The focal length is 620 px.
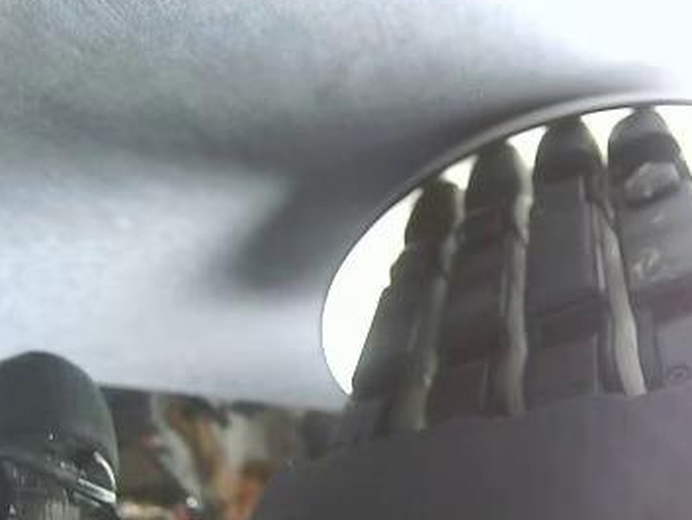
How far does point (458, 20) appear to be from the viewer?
0.127m

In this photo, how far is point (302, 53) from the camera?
0.425 feet

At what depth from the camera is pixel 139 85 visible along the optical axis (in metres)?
0.129

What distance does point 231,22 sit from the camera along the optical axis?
0.116 metres

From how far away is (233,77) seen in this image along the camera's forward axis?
0.436 ft

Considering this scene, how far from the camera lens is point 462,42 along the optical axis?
0.135m
